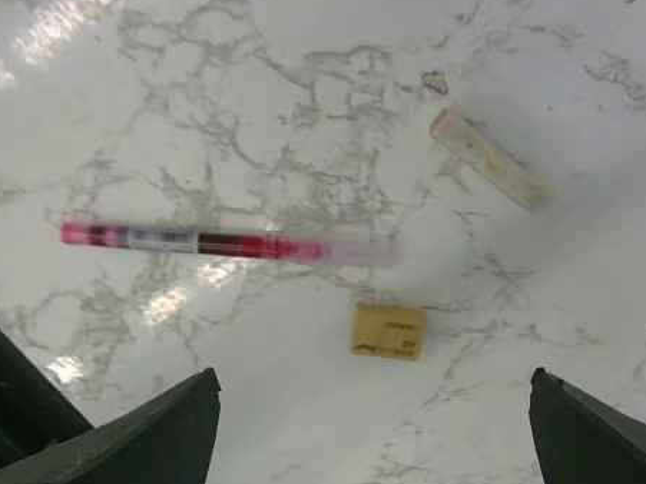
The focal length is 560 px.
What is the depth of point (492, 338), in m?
0.271
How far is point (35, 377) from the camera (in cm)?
27.4
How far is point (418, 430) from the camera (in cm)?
29.0
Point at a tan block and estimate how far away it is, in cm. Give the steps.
Pixel: (388, 330)
Edge pixels: (353, 327), (425, 335)
Size in pixels = √((425 − 353)² + (335 − 327)²) = 72 px
Real size ≈ 3.3 cm
Depth = focal length × real size / size in pixels = 560 × 3.3 / 72 = 25.7 cm
